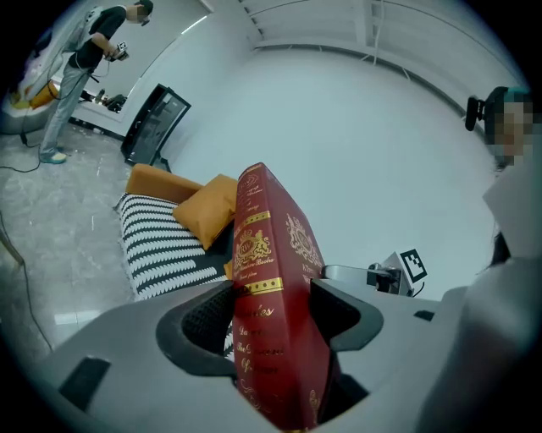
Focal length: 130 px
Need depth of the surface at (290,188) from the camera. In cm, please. Around 81.7 centimeters
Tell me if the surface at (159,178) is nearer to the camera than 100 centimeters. Yes
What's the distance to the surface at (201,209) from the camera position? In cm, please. Around 66.0 centimeters
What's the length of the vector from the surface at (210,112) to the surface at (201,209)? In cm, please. Around 156.6 centimeters
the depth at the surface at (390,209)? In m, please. Around 0.559 meters
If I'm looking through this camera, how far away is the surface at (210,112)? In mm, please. Around 1313 millimeters
